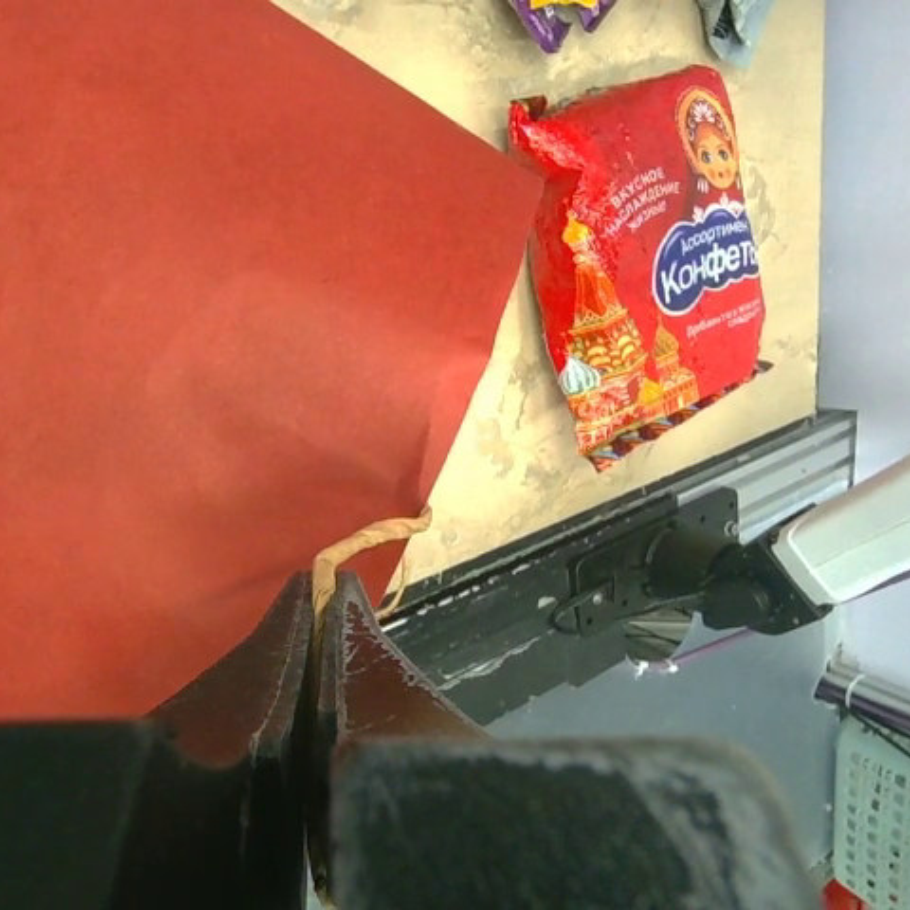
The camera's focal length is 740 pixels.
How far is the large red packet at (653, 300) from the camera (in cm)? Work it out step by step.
True size ≈ 22.4 cm
Edge pixels: (611, 89), (678, 422)
Size in pixels = √((678 − 611)² + (422 − 89)²) = 340 px
Depth = focal length × true size / size in pixels = 740 × 22.4 / 340 = 48.8 cm
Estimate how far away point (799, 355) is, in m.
0.692
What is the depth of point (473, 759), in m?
0.035
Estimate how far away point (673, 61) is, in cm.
53.8
